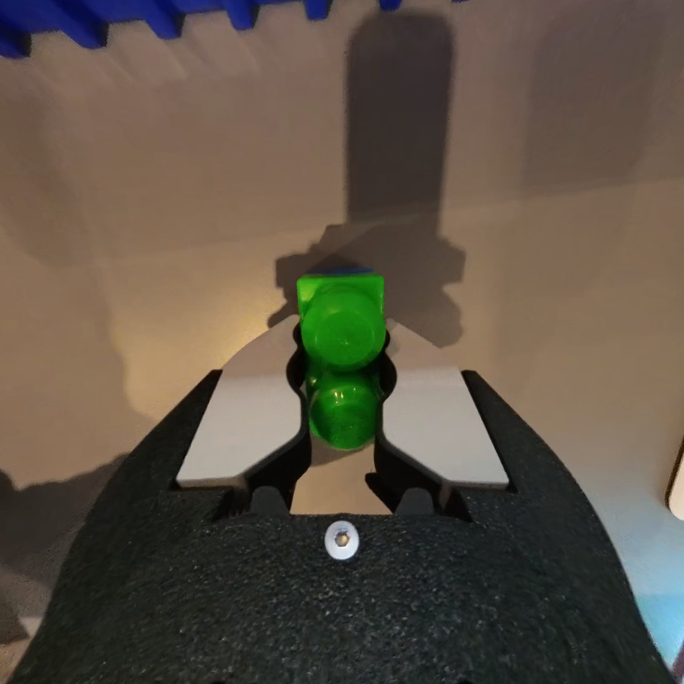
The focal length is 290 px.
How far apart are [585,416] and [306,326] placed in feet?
0.717

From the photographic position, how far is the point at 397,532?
0.049 meters

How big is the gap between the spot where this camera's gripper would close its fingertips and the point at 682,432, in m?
0.270

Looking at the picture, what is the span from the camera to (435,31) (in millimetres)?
130

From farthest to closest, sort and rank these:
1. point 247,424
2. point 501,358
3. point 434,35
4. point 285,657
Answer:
point 501,358
point 434,35
point 247,424
point 285,657

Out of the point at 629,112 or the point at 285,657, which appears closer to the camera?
the point at 285,657

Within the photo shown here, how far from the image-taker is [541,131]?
0.145 metres

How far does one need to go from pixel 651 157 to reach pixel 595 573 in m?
0.210

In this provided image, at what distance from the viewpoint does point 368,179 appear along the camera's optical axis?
5.76 inches

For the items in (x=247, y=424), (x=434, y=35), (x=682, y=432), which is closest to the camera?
(x=247, y=424)

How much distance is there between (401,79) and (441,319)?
120 millimetres

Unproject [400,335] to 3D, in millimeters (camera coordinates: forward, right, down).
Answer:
(111, 23, -3)

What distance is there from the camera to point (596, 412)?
19.9 cm

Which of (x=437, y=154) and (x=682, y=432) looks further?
(x=682, y=432)

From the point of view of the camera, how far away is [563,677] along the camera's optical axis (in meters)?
0.036

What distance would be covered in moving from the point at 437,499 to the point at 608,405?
0.695 ft

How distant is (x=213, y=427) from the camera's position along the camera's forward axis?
0.240 ft

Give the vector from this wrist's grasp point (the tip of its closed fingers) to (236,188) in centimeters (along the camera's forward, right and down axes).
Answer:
(0.1, -5.2, -6.7)

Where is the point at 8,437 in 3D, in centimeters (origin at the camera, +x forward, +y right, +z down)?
(17.4, -20.3, 5.8)

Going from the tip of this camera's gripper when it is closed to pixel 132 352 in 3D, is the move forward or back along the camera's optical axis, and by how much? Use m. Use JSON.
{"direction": "forward", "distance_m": 0.022}

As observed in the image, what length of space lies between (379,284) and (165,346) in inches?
5.21

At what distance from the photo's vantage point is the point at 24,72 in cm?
12.4

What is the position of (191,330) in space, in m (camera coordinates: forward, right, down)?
(0.163, -0.086, -0.007)

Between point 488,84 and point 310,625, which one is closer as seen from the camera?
point 310,625

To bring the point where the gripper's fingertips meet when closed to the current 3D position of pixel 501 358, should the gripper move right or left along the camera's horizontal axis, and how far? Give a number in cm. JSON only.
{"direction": "right", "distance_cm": 10.2}

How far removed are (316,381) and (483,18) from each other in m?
0.178

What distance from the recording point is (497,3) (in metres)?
0.128
